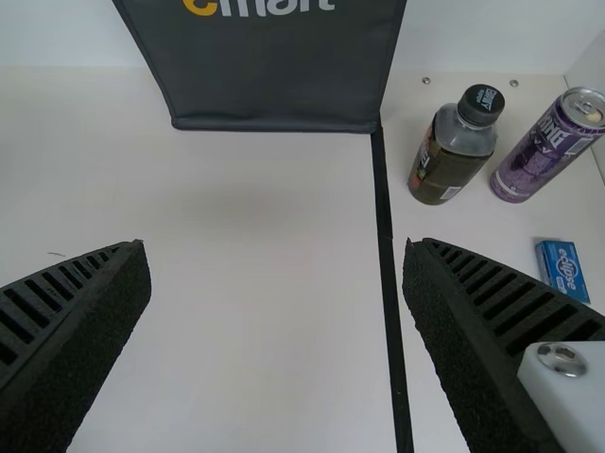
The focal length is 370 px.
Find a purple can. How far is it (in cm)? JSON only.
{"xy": [548, 146], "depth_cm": 39.8}
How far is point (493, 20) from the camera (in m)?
0.517
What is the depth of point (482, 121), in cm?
36.0
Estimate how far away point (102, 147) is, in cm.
52.5
